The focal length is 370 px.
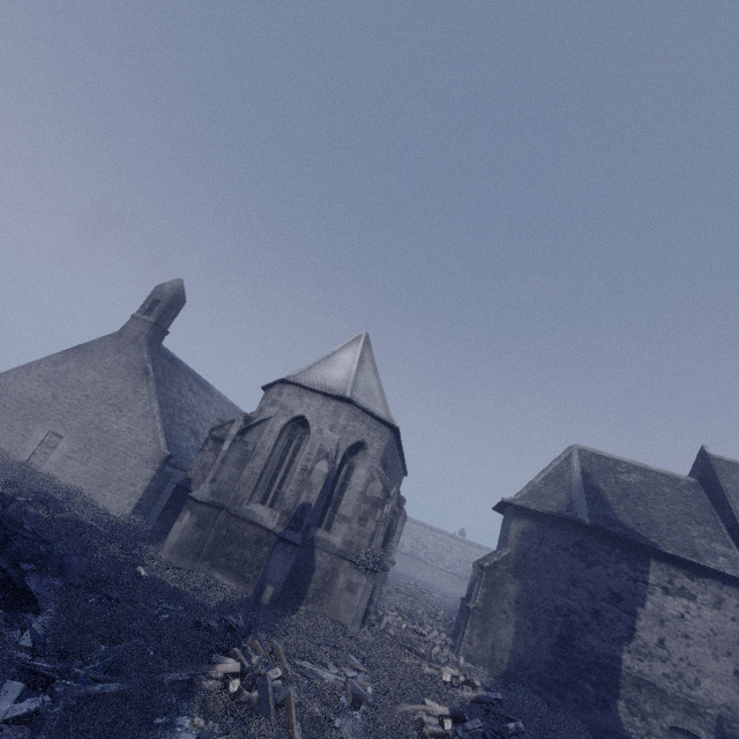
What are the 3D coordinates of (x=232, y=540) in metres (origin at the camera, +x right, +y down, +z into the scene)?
(-4.68, 5.87, 12.64)

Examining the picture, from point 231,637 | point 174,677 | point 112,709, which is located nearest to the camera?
point 112,709

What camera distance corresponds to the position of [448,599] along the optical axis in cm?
4450

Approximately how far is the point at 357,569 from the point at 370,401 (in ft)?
20.9

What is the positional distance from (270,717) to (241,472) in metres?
8.67

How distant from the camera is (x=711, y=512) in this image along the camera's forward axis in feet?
56.5

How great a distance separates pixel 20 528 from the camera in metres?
8.75

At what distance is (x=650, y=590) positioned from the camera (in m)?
14.7

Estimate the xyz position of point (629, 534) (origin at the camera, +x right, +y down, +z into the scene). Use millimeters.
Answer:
(10763, 6801, 15273)

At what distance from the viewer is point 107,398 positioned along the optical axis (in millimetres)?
19906

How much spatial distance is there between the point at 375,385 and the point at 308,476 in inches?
222

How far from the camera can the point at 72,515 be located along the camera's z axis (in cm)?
1228

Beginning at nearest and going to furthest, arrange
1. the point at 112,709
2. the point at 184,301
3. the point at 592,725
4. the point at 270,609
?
the point at 112,709
the point at 270,609
the point at 592,725
the point at 184,301

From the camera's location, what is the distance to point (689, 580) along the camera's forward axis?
1470cm

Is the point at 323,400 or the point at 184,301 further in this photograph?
the point at 184,301

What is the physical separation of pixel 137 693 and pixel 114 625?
1.56 metres

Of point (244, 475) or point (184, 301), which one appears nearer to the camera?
point (244, 475)

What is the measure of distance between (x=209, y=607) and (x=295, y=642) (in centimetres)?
250

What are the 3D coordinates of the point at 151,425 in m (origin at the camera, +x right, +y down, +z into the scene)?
(-10.93, 2.81, 18.56)

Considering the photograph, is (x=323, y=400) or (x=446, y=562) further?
(x=446, y=562)

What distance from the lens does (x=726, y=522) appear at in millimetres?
16453

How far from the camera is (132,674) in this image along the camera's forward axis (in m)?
5.54

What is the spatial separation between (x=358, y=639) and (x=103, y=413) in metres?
16.9
